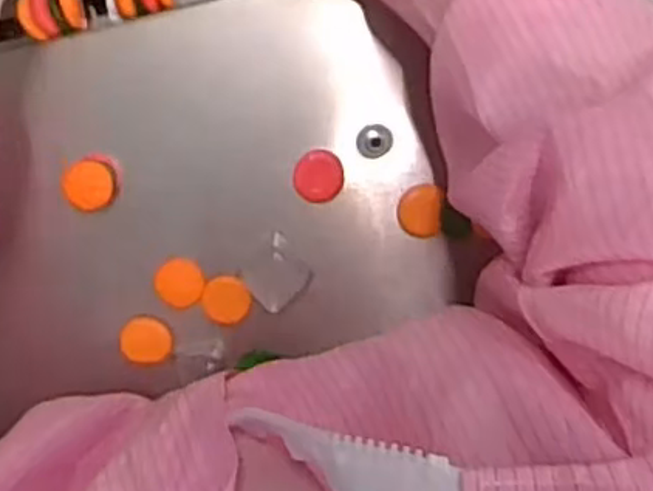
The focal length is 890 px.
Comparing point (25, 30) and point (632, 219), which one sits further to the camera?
point (25, 30)

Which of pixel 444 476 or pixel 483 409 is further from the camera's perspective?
pixel 483 409

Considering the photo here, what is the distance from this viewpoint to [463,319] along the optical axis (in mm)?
355

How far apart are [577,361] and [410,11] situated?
172 mm

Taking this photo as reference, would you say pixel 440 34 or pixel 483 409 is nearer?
pixel 483 409

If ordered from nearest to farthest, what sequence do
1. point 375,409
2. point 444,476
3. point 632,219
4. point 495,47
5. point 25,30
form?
1. point 444,476
2. point 632,219
3. point 375,409
4. point 495,47
5. point 25,30

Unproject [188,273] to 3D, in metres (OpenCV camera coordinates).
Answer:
(-0.079, 0.016, 0.508)

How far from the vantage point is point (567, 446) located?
283 millimetres

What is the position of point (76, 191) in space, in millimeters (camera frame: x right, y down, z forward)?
(-137, -30, 479)

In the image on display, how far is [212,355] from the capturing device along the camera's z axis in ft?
1.684

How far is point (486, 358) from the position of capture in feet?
1.061

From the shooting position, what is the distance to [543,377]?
306 millimetres

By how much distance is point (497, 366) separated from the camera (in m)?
0.318

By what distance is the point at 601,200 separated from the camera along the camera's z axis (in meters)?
0.314

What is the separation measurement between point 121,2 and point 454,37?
0.660ft

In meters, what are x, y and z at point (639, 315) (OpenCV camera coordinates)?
(0.097, 0.021, 0.289)

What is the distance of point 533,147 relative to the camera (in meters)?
0.358

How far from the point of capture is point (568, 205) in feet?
1.058

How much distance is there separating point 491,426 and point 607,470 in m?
0.046

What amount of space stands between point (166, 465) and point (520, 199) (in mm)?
178

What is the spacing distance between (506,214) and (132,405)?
219mm

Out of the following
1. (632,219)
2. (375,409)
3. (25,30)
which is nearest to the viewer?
(632,219)

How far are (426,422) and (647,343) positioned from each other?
7.7 centimetres
